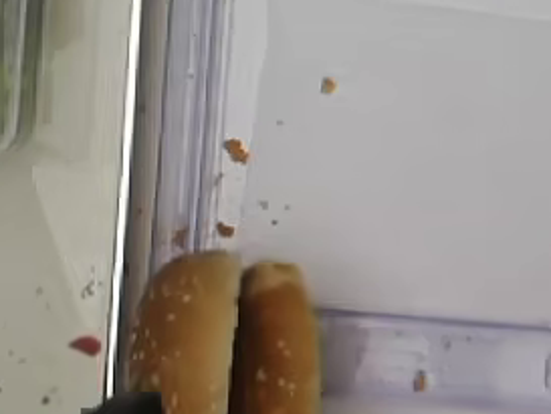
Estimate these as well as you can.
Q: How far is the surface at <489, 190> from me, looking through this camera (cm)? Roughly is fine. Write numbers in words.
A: thirty-seven centimetres
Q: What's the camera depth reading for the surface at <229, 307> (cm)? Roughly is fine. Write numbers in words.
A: thirty centimetres
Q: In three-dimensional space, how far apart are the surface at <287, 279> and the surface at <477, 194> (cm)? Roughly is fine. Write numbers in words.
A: ten centimetres
